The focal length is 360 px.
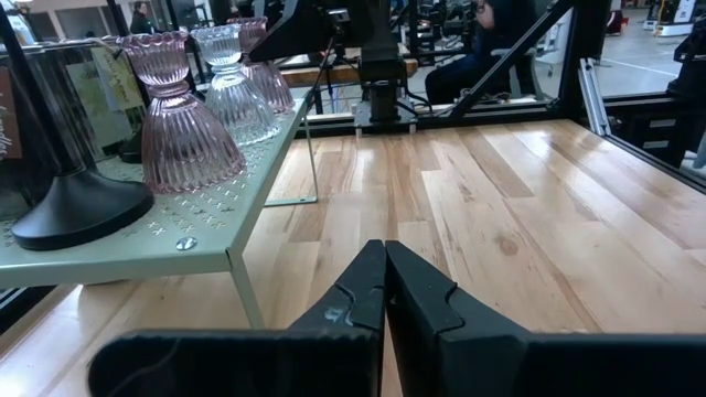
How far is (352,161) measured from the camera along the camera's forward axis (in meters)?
0.61

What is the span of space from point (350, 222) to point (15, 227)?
0.989 ft

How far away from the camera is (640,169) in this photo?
496 mm

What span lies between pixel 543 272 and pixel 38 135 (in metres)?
0.40

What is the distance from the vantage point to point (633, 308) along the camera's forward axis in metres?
0.28

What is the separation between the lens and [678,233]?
359 millimetres

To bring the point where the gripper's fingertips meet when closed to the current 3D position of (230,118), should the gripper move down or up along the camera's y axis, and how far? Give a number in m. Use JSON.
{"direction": "up", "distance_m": 0.097}

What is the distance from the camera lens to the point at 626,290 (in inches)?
11.80

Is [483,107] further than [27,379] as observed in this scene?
Yes

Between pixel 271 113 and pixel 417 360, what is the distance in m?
0.32

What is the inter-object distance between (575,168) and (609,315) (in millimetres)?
295

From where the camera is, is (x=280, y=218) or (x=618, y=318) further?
(x=280, y=218)

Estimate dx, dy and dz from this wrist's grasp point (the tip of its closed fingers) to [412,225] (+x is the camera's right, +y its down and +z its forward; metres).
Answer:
(0.056, 0.008, 0.308)

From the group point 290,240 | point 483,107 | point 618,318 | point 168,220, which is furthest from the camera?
point 483,107

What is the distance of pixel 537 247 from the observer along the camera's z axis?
361mm

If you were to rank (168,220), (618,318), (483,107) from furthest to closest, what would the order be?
1. (483,107)
2. (618,318)
3. (168,220)

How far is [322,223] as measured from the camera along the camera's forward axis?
0.44 metres

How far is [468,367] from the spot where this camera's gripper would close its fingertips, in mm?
63

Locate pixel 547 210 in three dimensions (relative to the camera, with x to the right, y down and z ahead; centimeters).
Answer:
(22.7, 0.9, 41.9)

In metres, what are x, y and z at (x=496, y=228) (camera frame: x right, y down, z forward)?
(0.157, 0.030, 0.397)

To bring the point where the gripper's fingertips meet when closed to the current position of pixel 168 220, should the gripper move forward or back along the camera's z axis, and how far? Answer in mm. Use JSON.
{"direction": "forward", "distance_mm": 102}

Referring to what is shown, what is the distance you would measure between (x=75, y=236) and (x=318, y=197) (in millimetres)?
321

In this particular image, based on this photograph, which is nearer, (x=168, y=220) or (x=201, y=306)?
(x=168, y=220)

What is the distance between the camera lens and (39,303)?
0.36 meters

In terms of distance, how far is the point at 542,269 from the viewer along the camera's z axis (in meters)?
0.33

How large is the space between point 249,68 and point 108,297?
0.883 ft

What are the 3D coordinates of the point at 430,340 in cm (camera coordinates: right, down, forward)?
(1.3, 2.4, 6.2)
